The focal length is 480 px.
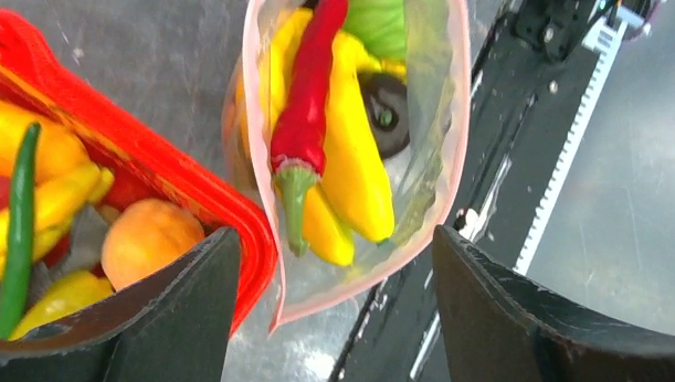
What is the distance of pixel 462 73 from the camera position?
0.632ft

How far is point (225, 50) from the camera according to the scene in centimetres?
43.9

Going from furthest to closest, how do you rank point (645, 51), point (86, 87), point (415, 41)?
point (645, 51), point (415, 41), point (86, 87)

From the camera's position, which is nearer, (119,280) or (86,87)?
(86,87)

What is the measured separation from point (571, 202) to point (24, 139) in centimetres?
48.0

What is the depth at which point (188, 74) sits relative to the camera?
432mm

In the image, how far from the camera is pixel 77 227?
37.2 cm

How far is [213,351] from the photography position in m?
0.115

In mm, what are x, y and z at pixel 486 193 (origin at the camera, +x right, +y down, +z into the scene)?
(147, 2, 471)

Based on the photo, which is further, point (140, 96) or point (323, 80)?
point (140, 96)

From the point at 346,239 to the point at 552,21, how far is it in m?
0.370

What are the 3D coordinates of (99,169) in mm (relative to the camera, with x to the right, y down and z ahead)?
(-186, -17, 373)

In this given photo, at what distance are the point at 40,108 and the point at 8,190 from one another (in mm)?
83

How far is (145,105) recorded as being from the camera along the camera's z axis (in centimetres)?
42.4

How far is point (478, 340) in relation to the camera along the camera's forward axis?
0.319 feet

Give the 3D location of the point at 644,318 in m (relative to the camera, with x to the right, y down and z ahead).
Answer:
(0.314, 0.130, 0.488)

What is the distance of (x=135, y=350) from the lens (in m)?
0.071

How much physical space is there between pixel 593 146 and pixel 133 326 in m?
0.519

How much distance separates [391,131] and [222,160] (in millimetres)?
203

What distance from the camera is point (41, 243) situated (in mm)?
349

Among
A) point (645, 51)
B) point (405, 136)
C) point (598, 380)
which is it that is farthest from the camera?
point (645, 51)

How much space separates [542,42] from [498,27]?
4.8 centimetres

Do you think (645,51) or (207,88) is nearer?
(207,88)
